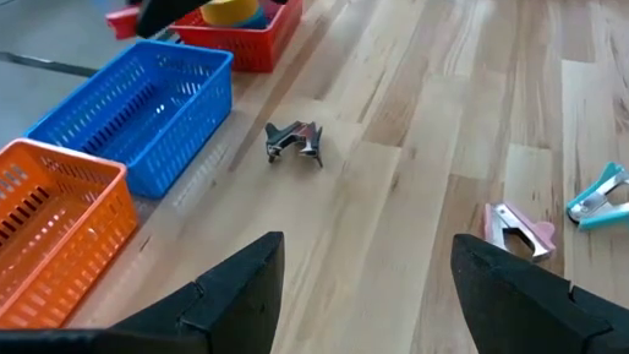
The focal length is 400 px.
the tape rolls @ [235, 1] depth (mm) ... 411
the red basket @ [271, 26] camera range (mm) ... 407
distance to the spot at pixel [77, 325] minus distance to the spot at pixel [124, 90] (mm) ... -124
